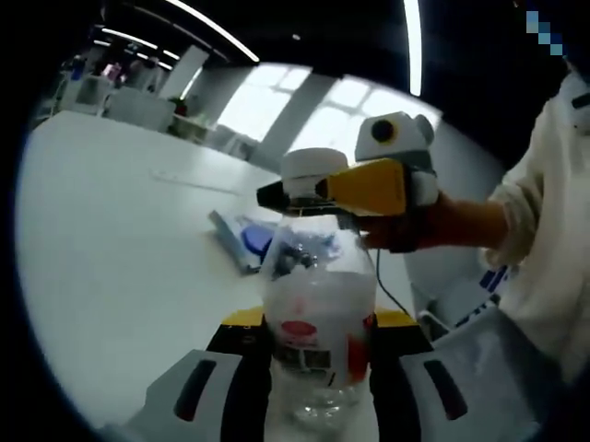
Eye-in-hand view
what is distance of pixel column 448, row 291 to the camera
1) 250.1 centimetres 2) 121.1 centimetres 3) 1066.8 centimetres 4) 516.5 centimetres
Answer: 2)
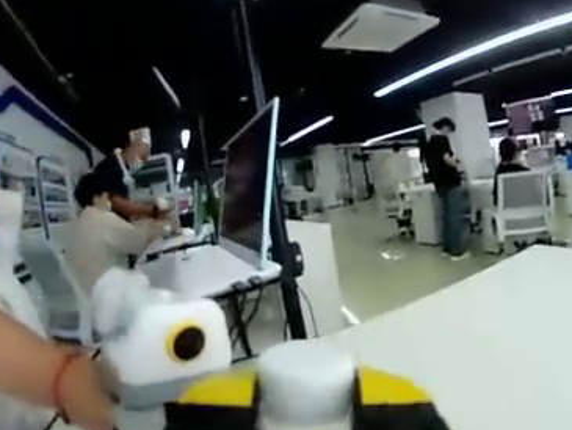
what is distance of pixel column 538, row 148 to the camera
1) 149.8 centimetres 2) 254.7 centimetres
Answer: 2)
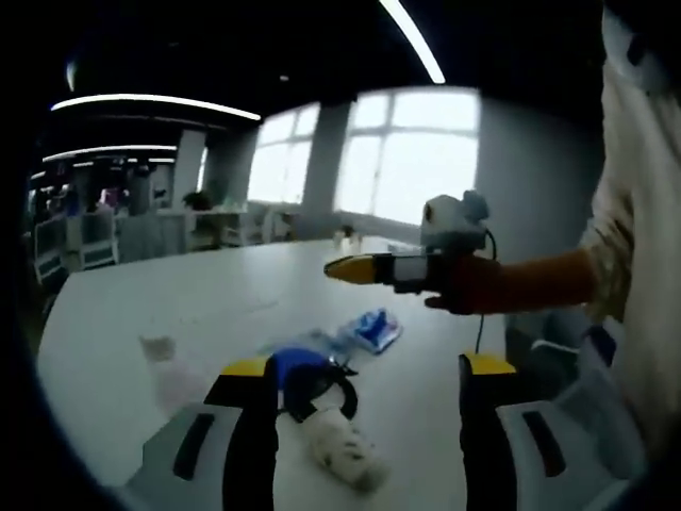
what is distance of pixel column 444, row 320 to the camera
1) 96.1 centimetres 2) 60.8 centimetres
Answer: 2)
